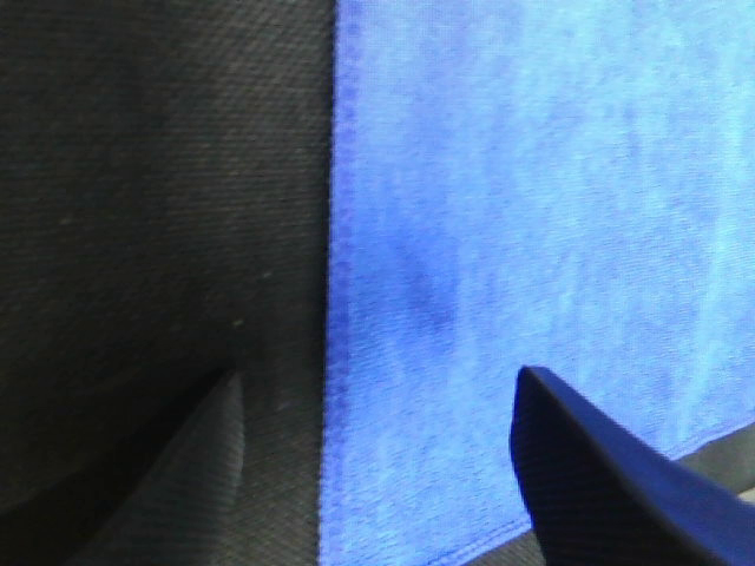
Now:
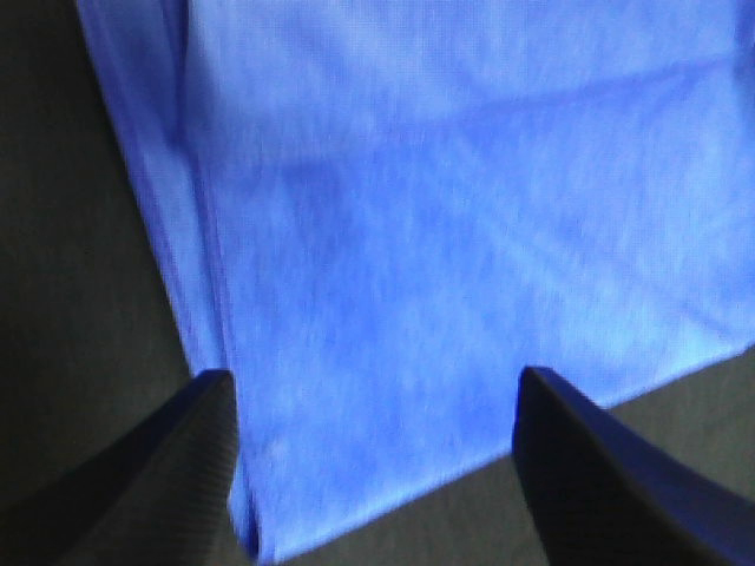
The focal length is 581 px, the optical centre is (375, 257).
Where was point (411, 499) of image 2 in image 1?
out of view
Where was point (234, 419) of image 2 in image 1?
on the gripper
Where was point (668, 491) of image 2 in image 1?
on the gripper
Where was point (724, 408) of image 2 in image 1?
out of view
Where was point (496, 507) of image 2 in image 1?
out of view
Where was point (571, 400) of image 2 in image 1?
on the gripper
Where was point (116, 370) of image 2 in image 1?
out of view
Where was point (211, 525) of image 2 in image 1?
on the gripper
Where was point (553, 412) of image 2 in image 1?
on the gripper
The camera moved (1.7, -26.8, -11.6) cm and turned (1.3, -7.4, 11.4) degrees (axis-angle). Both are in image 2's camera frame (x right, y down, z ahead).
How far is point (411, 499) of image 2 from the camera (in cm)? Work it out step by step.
Same point in image 1: out of view, so can't triangulate
Depth by eye ≈ 23.7 cm
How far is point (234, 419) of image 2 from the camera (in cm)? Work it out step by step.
Same point in image 1: it moves with the camera, so can't triangulate
Depth by eye ≈ 11.8 cm
